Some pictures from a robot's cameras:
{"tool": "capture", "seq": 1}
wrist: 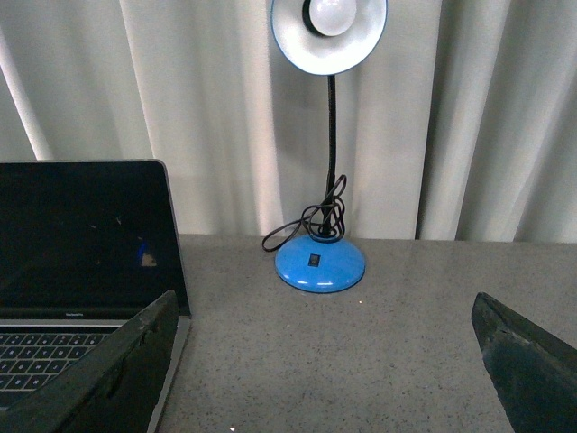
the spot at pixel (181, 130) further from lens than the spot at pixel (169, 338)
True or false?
True.

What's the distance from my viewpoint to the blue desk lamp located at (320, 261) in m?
The camera is 0.525m from the blue desk lamp located at (320, 261).

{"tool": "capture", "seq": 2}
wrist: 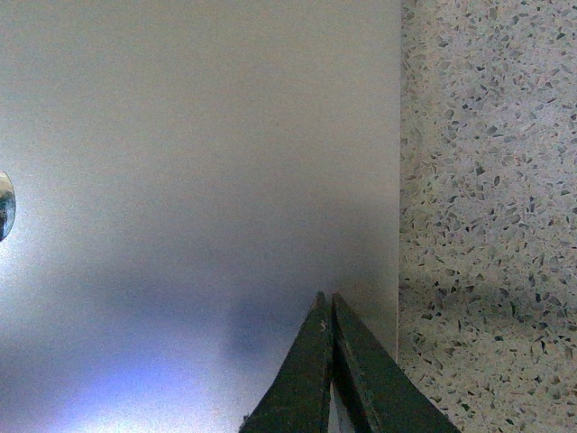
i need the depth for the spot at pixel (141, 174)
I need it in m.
0.113m.

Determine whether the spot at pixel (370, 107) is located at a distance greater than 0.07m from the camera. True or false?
True.

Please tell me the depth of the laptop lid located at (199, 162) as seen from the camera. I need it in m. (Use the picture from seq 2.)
It's roughly 0.112m from the lens.

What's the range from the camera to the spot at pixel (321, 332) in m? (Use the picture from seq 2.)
Somewhere near 0.081m.

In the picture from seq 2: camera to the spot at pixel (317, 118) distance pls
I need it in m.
Looks like 0.113m.

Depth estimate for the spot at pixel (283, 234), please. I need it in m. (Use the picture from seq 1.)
Depth: 0.635m.

